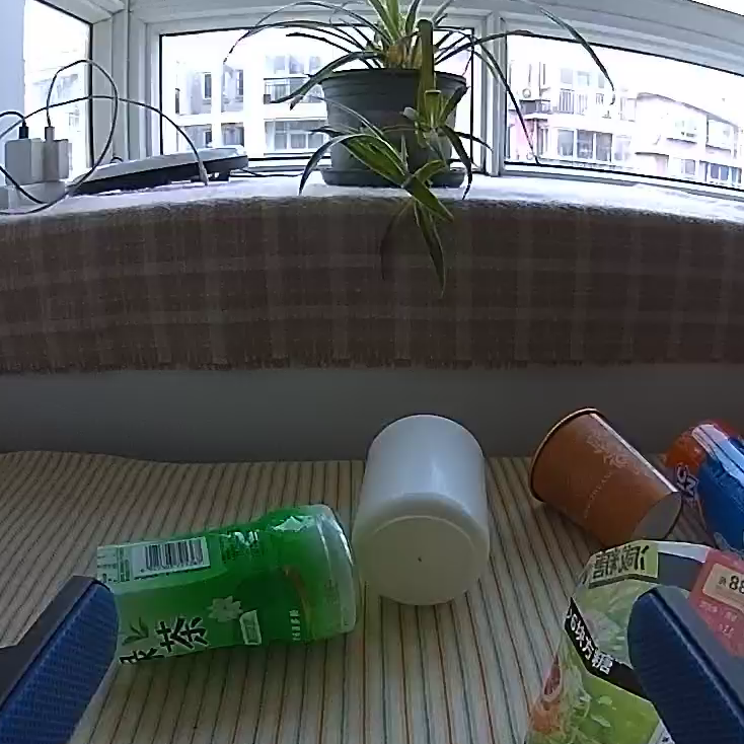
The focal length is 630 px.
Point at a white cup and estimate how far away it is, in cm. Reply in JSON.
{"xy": [418, 540], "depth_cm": 30.2}
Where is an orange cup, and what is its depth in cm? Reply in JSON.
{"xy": [587, 471], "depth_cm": 36.3}
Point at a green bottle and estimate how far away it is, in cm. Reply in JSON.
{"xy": [272, 577], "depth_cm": 26.6}
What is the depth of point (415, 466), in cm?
32.7
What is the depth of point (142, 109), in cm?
106.6
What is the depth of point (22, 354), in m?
0.48
